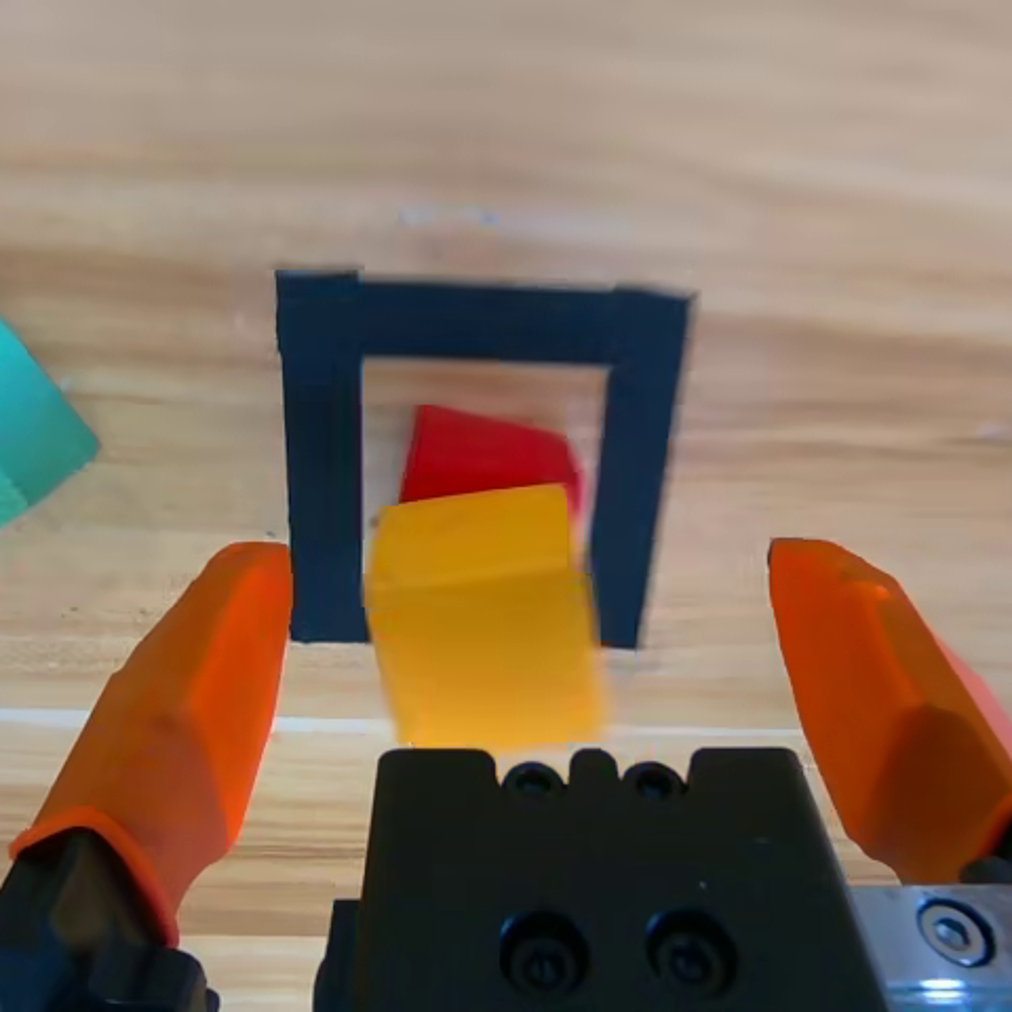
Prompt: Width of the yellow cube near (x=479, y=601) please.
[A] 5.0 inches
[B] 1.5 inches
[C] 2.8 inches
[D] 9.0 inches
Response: B

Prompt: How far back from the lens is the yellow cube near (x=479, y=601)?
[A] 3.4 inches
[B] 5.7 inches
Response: B

